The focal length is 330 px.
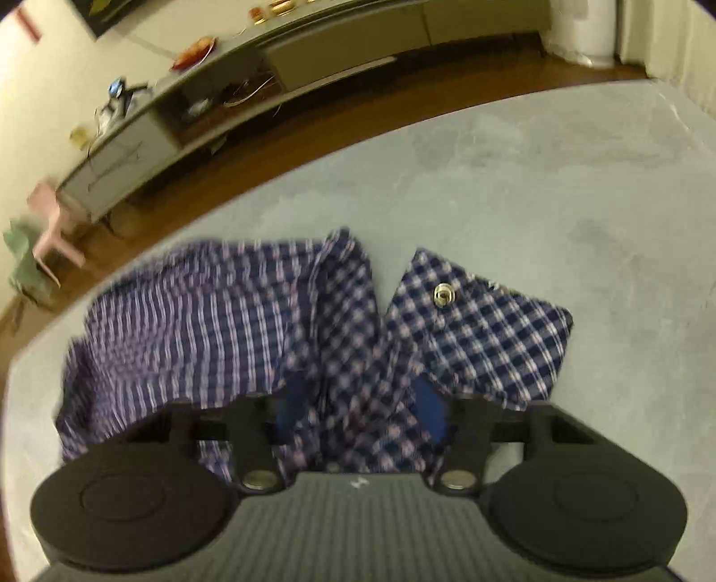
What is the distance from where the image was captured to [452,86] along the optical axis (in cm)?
103.3

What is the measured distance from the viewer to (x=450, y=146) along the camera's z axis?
0.18 metres

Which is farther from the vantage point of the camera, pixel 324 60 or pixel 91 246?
pixel 91 246

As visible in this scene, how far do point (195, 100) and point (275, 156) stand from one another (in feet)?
1.80

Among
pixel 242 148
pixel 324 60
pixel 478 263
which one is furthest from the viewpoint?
pixel 242 148

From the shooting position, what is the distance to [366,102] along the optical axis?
112.1 cm

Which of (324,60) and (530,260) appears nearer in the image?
(530,260)

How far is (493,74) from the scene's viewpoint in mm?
1010

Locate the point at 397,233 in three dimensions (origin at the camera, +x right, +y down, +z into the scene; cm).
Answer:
(1.8, -3.9, 16.8)

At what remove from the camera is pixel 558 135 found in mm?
159

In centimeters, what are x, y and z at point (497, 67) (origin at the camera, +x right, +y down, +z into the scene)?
(55.9, -99.6, 102.6)

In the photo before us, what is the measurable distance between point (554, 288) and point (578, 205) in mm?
52

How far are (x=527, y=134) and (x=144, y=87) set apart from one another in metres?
1.61

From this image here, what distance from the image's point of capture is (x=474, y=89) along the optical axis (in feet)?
3.27

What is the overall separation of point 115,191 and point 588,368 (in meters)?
1.76

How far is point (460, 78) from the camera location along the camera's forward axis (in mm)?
1042

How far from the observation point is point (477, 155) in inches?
6.74

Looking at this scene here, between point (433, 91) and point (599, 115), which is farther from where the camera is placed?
point (433, 91)

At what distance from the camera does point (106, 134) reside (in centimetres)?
95.1

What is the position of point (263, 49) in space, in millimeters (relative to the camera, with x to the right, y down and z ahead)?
(-365, -959, 918)

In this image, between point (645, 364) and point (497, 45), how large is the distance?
1685 millimetres

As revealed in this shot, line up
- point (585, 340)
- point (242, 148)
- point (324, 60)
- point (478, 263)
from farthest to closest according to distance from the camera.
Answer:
point (242, 148) > point (324, 60) > point (478, 263) > point (585, 340)

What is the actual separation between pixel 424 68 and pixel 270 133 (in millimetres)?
717
